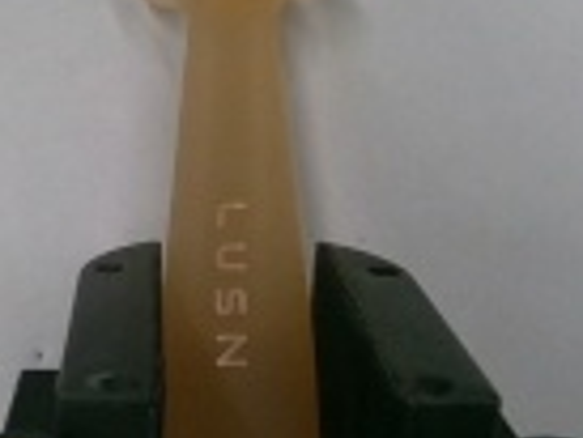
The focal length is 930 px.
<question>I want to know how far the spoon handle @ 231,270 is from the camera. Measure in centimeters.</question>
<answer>approximately 8.4 cm</answer>
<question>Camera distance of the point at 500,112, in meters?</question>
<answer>approximately 0.130 m</answer>
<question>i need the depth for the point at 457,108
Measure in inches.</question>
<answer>approximately 5.1 in</answer>
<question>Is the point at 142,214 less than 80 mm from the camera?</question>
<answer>nope</answer>
